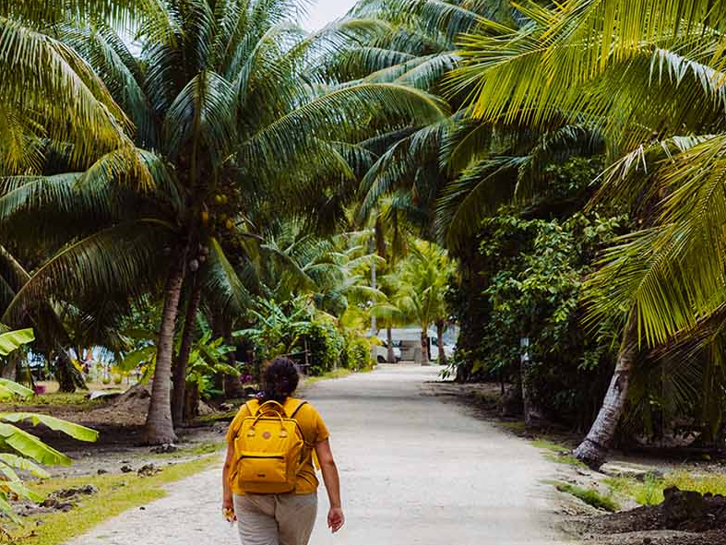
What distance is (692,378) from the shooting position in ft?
60.9

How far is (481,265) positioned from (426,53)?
6.18 metres

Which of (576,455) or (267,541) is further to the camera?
(576,455)

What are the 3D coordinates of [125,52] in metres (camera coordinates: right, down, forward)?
(-4.16, -3.87, 22.35)

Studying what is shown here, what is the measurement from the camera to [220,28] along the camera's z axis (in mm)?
21706

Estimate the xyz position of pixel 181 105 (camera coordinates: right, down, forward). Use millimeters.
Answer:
(-3043, -2797, 21400)

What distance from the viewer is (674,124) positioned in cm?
1115

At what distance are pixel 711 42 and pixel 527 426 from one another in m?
14.8

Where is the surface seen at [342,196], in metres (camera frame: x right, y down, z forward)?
(-0.52, -1.88, 32.12)

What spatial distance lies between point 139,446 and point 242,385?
16.9m

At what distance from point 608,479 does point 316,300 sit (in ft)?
124

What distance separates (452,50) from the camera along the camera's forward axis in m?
28.1

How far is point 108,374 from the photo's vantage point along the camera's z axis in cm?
5205

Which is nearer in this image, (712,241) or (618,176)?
(712,241)

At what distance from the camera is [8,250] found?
2659 centimetres

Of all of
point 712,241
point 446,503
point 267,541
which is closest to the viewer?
point 267,541

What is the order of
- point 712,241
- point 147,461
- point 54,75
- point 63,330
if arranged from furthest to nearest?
point 63,330 > point 147,461 > point 54,75 > point 712,241

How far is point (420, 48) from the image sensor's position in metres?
30.1

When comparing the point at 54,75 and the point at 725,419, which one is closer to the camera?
the point at 54,75

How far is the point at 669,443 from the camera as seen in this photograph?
24998mm

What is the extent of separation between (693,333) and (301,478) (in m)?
7.19

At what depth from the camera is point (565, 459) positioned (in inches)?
743

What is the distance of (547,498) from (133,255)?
10.6 meters
